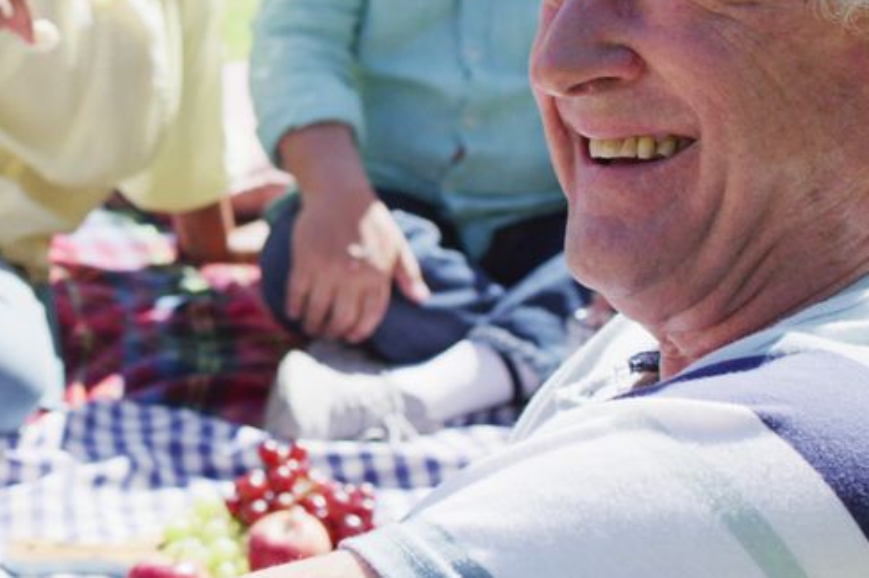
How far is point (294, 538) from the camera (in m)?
3.590
